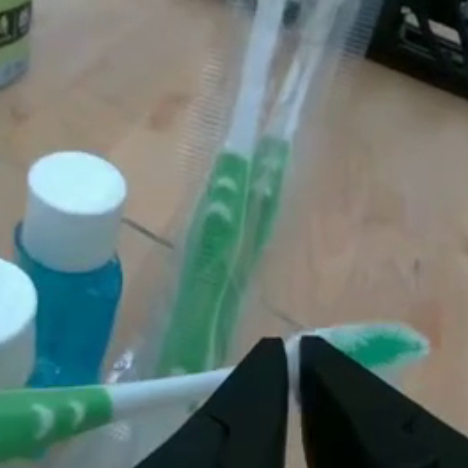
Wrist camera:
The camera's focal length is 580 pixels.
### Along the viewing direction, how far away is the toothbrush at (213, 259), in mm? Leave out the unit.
124

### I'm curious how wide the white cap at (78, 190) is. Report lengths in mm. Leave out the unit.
21

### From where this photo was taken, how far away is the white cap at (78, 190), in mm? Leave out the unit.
129

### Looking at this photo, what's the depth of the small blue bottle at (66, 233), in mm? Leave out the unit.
128

